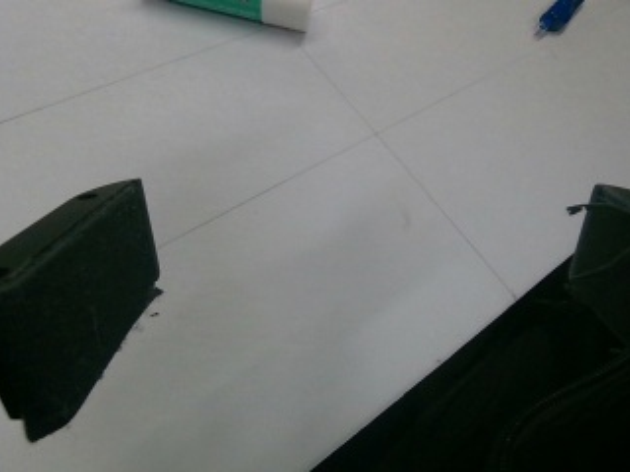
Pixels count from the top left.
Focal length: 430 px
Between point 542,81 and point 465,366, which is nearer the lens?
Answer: point 465,366
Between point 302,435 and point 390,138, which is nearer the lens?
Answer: point 302,435
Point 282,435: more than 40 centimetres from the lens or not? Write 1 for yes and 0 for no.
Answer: 0
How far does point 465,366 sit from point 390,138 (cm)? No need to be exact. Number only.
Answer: 12
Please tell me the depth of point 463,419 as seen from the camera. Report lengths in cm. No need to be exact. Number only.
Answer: 17
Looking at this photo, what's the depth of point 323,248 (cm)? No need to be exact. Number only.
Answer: 19
